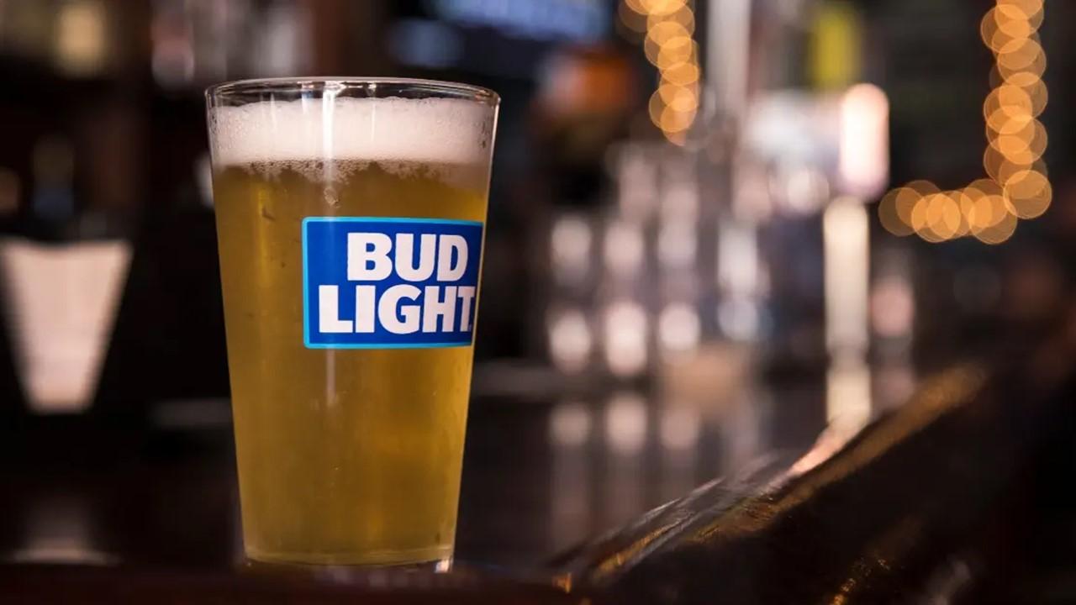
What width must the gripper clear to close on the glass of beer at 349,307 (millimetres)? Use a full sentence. Measured across, the glass of beer at 349,307 comes to 77 millimetres.
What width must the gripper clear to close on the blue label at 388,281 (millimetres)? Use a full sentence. Measured across, the blue label at 388,281 comes to 54 millimetres.
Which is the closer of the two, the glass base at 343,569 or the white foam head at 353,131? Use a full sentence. Weighing the glass base at 343,569 against the white foam head at 353,131 for camera distance, the nearer is the glass base.
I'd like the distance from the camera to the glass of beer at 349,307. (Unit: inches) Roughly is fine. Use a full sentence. Relative to the camera, the glass of beer at 349,307 sits at a depth of 26 inches.
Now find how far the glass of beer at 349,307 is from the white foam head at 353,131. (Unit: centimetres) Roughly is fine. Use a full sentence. distance from the white foam head at 353,131 to the glass of beer at 349,307 is roughly 5 centimetres
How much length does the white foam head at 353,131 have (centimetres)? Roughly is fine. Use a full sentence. Based on the photo, the length of the white foam head at 353,131 is estimated at 9 centimetres.
